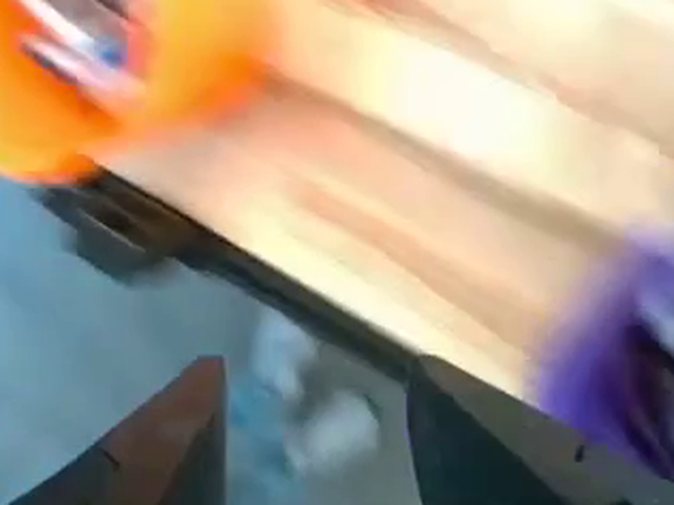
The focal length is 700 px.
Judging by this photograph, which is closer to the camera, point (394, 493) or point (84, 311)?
point (394, 493)

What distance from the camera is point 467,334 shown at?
1.101ft

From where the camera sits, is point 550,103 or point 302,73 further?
point 302,73

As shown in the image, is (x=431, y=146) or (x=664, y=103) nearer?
(x=664, y=103)

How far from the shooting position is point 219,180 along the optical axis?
14.68 inches

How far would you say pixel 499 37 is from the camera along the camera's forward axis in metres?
0.30

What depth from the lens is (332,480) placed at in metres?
1.45

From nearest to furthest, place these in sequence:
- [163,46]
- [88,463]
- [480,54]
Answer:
[88,463] < [163,46] < [480,54]

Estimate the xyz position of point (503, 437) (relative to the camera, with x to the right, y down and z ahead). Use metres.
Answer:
(0.018, 0.020, 0.078)

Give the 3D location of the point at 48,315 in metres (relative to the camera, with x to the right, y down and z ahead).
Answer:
(-0.731, 0.160, 1.690)

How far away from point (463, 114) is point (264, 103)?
0.10 meters

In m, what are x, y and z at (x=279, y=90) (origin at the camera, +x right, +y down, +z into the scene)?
(-0.029, -0.080, 0.347)

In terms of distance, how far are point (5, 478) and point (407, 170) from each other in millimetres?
2020

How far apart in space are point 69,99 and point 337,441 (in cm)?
119.0

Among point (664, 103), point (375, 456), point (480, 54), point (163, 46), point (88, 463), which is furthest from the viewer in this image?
point (375, 456)

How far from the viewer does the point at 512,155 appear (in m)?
0.31

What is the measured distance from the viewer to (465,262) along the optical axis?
329mm

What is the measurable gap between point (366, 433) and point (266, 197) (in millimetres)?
1103

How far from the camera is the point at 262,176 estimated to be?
0.36m

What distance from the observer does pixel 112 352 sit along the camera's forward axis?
1.62m

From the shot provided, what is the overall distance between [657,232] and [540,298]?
5.4 centimetres

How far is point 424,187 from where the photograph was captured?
0.33 m

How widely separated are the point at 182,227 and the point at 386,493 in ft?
3.80
